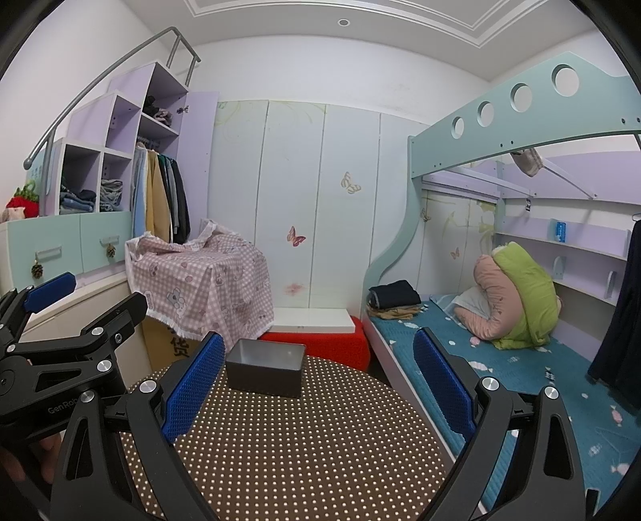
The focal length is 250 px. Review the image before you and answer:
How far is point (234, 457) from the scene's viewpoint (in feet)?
0.852

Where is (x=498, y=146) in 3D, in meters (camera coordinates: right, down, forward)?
(0.702, -0.462, 0.670)

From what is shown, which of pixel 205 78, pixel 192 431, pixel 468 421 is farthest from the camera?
pixel 205 78

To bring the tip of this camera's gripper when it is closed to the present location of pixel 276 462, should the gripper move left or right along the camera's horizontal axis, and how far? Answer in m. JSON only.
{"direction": "left", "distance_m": 0.055}

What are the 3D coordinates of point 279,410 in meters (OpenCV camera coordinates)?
(-0.063, 0.248, 0.375)

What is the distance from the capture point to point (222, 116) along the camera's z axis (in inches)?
56.00

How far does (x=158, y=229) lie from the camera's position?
43.75 inches

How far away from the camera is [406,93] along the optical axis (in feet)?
4.841

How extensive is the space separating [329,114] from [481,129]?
3.488 ft

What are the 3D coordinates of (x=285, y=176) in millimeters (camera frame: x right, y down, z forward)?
(-201, -598, 1553)

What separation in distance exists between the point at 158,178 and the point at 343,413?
4.442 feet

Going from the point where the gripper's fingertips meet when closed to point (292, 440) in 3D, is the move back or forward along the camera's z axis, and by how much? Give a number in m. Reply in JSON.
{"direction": "forward", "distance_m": 0.180}

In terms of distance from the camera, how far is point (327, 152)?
1539 mm

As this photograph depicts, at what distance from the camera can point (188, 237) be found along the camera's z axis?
146.3 cm

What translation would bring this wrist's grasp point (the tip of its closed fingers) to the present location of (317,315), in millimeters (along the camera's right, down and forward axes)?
(9, 281, 1472)

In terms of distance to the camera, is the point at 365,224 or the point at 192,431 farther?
the point at 365,224

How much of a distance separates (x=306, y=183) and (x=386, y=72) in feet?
3.781

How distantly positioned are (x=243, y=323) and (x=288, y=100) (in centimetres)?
147.9

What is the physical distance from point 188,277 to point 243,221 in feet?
2.587

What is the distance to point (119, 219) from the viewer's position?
2.865 feet

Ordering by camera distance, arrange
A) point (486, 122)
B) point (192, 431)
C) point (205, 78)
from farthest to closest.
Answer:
point (205, 78)
point (486, 122)
point (192, 431)

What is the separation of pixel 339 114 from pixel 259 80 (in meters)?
0.649

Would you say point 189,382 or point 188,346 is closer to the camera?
point 189,382

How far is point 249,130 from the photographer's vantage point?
1.468 meters

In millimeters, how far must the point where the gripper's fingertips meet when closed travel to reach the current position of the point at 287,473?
268

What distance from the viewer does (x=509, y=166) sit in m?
1.460
